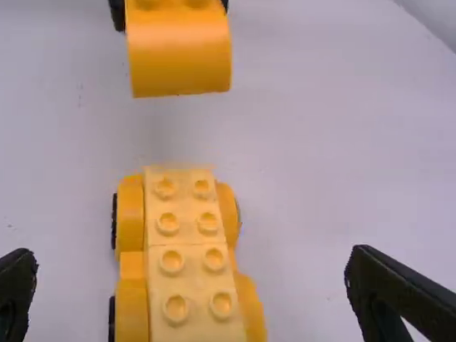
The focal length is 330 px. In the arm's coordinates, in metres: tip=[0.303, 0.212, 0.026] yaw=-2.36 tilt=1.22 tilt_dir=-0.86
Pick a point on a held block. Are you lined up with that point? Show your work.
Held block: at (180, 46)
Spot straight below the gripper: (180, 293)
Gap right in the image ≈ -0.013 m
Gap up in the image ≈ 0.047 m
Image right, in the arm's axes = (cos(yaw), sin(yaw)) = (cos(-2.36), sin(-2.36)) = (-0.710, -0.704)
Image up, in the arm's axes = (-sin(yaw), cos(yaw)) = (0.704, -0.710)
Move = gap right * image right + gap up * image up = -0.013 * (-0.710, -0.704) + 0.047 * (0.704, -0.710) = (0.042, -0.024) m
Target = tip + move = (0.303, 0.212) + (0.042, -0.024) = (0.345, 0.188) m
Distance to move = sqrt(0.042^2 + (-0.024)^2) = 0.048 m
Lined up (within 0.02 m)? 0.048 >= 0.02, so no
